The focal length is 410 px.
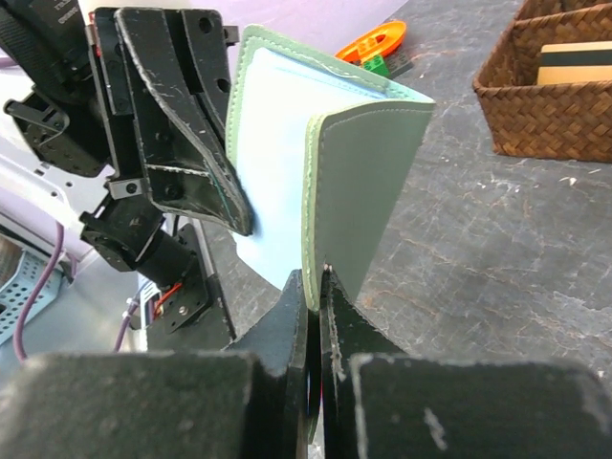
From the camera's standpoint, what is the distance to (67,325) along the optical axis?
0.692 meters

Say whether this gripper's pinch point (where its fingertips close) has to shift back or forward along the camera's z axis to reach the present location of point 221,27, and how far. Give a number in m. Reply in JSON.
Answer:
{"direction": "forward", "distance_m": 0.070}

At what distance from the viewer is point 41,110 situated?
325 millimetres

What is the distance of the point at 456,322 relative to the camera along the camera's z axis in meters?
0.313

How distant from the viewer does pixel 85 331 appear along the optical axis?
2.110 feet

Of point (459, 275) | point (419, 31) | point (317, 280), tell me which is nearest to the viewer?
point (317, 280)

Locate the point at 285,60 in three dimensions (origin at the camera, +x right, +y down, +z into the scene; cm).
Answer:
(-0.7, -6.1, 15.1)

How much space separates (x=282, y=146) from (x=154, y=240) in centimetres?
40.5

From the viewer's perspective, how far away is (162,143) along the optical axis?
0.730 feet

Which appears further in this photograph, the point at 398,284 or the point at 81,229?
the point at 81,229

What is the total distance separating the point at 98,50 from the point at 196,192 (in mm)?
83

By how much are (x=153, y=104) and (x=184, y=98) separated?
25 mm

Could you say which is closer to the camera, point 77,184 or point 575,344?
point 575,344

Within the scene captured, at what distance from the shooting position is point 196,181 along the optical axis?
21.5 centimetres

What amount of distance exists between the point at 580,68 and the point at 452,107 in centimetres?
14.1

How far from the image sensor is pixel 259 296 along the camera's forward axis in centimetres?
46.2

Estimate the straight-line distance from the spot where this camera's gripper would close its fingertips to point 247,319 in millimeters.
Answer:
320

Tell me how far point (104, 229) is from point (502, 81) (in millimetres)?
441

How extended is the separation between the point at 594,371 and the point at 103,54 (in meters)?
0.325

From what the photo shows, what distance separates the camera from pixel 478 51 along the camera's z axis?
0.513 m

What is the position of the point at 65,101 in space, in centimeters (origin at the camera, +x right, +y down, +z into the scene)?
(-16.8, -8.9, 29.3)

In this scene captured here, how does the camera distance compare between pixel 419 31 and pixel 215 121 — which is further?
pixel 419 31

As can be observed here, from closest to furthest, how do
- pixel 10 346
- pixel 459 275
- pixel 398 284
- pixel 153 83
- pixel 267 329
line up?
pixel 267 329 < pixel 153 83 < pixel 459 275 < pixel 398 284 < pixel 10 346

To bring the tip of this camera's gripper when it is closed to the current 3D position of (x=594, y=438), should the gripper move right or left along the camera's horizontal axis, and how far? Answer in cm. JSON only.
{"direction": "right", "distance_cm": 1.7}

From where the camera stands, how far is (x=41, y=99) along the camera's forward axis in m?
0.324

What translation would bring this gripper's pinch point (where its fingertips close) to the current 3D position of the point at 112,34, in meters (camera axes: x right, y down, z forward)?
(-0.097, -0.112, 0.053)

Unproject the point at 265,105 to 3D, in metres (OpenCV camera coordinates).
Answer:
(-0.016, -0.048, 0.161)
